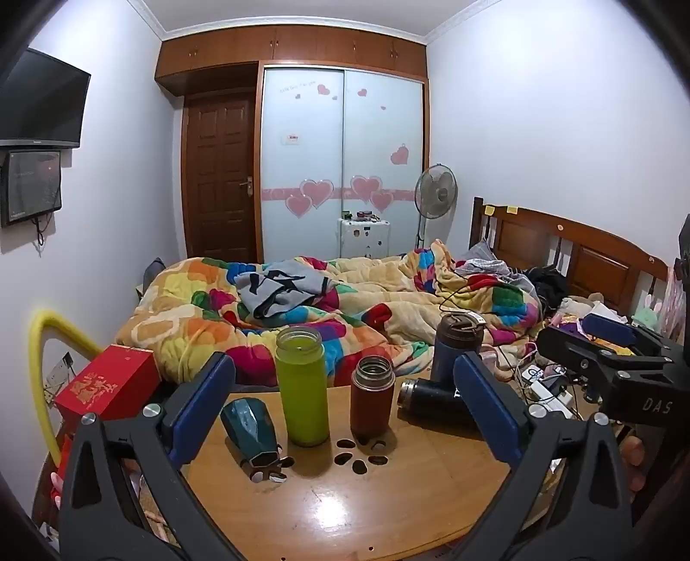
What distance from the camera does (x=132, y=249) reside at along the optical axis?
154.4cm

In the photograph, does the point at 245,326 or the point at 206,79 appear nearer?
the point at 245,326

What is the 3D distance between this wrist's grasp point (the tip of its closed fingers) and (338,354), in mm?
548

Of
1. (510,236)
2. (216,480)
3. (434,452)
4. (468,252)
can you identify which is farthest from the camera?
(468,252)

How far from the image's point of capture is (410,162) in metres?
2.262

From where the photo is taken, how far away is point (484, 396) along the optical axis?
9.0 cm

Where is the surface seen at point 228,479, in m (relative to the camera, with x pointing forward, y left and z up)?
(0.259, 0.159, -0.273)

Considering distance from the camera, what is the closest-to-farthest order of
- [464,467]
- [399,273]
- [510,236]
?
1. [464,467]
2. [399,273]
3. [510,236]

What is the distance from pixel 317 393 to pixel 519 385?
2.315 feet

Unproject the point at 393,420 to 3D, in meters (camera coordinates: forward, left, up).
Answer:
(0.387, -0.078, -0.231)

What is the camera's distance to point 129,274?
4.869 feet

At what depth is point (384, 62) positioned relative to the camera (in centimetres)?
183.5

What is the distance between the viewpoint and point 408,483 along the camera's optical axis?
0.269 metres

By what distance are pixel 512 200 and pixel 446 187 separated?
23.18 inches

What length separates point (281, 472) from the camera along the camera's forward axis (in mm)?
285

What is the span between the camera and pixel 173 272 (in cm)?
96.5

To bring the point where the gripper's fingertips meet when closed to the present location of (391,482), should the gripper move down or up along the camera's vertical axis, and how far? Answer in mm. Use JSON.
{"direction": "down", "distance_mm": 235}

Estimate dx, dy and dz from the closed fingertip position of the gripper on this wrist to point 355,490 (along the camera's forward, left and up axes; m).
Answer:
(0.132, -0.014, -0.238)

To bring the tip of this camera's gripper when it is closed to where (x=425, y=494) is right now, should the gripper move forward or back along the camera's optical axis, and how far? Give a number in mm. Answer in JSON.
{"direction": "forward", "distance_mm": 117}

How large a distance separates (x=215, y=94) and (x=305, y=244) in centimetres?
198.7

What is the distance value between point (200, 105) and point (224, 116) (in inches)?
13.19

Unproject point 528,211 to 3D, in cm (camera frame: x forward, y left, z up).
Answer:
(121.9, -104.9, 38.7)

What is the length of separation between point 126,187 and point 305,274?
166.4 cm

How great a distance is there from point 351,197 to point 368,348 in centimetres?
182.3

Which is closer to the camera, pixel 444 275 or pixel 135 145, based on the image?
pixel 444 275

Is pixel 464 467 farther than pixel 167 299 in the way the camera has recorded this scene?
No

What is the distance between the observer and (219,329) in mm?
636
